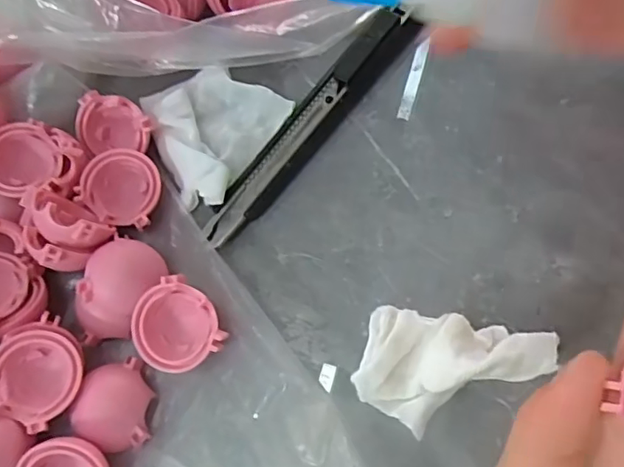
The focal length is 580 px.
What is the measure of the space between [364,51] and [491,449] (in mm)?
151

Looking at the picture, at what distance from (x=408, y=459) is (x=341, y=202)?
3.64 inches

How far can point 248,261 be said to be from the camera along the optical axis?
21.5 cm

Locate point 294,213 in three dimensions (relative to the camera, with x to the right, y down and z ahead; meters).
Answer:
(-0.007, -0.007, 0.220)

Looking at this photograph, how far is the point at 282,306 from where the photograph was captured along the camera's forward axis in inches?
8.11

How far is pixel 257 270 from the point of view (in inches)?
8.40

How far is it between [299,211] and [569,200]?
0.318 feet

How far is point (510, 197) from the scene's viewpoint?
207 mm

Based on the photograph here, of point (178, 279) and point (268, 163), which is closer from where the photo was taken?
point (178, 279)

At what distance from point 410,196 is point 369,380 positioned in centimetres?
7.1

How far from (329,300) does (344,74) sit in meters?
0.089

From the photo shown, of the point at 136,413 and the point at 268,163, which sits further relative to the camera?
the point at 268,163

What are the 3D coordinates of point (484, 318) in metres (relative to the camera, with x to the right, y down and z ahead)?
(0.058, 0.029, 0.193)

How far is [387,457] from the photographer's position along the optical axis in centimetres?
18.3

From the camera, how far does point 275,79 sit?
0.791ft

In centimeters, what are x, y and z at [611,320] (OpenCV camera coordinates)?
(9.6, 2.8, 18.4)

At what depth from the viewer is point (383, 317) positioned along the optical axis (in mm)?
193

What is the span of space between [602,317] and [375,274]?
75mm

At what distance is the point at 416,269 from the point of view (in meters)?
0.203

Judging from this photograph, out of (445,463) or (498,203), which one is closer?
(445,463)

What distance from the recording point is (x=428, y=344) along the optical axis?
0.183 metres
